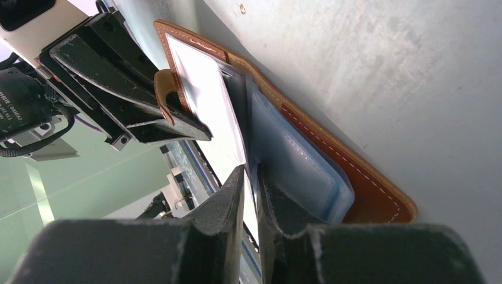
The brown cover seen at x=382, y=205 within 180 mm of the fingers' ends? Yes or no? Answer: yes
